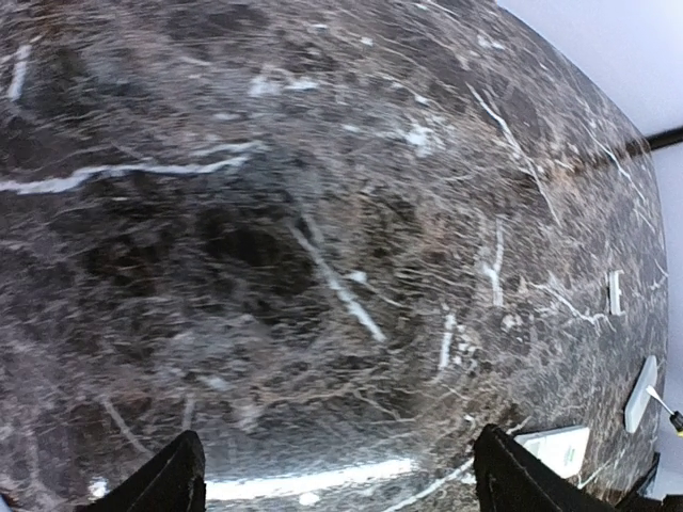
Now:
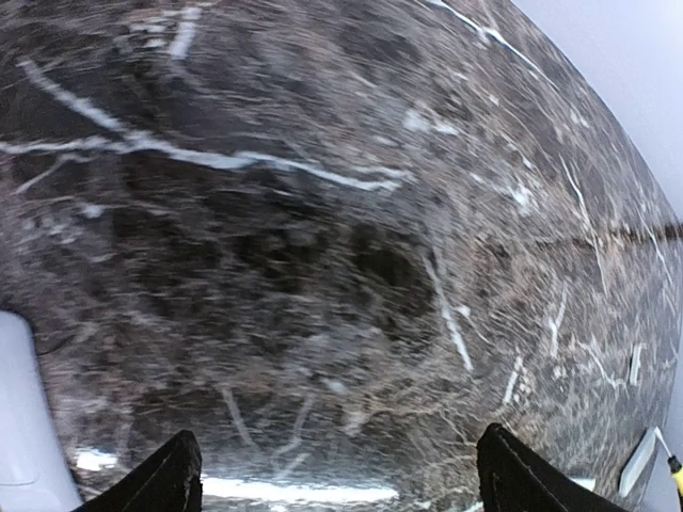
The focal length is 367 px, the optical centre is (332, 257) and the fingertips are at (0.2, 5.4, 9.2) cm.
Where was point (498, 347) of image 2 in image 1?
[417, 308]
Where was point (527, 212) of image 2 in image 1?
[429, 152]
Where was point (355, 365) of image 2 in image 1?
[232, 357]
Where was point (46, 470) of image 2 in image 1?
out of view
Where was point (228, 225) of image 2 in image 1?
[75, 243]
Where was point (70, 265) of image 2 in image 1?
out of view
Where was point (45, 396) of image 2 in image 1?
out of view
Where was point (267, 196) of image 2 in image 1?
[105, 206]
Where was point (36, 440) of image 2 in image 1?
out of view
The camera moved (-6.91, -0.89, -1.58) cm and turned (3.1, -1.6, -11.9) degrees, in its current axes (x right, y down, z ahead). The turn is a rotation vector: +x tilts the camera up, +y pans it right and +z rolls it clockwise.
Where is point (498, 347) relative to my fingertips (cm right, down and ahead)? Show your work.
In image 1: (417, 308)
Lens distortion: too large to triangulate
Depth by eye: about 24.2 cm
Right of the camera: about 12.1 cm
Down from the camera: about 6.5 cm
Offset = (right, down, depth) - fingertips = (12.1, 6.5, 24.2) - (0.2, 5.4, 9.2) = (11.9, 1.1, 15.0) cm
Would closing now pinch that exact spot? no
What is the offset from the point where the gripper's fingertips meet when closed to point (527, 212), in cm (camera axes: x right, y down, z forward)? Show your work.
In image 1: (429, 152)
Lens distortion: too large to triangulate
Depth by eye: about 26.6 cm
Right of the camera: about 15.8 cm
Down from the camera: about -3.6 cm
Offset = (right, down, depth) - fingertips = (15.8, -3.6, 26.6) - (0.2, 5.4, 9.2) = (15.6, -9.0, 17.4) cm
Would closing now pinch that exact spot? no
